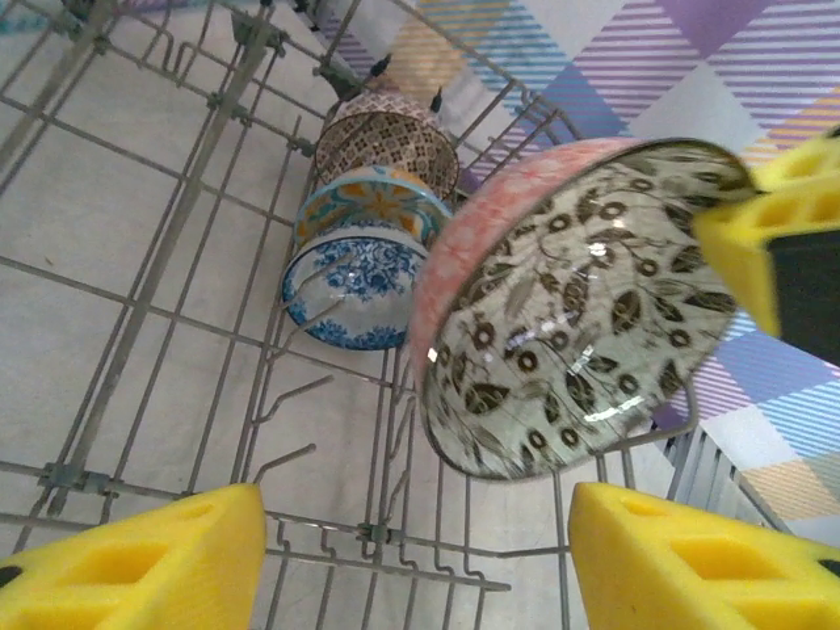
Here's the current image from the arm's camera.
Measured against the claw, the brown-patterned bowl at pixel <381, 127> lies left.
The straight-line distance between the gripper tips and the blue-and-white bowl at pixel <372, 285> is 33.5 cm.
The approach-axis offset between the TCP and the brown-patterned bowl at pixel <381, 127> is 33.8 cm.
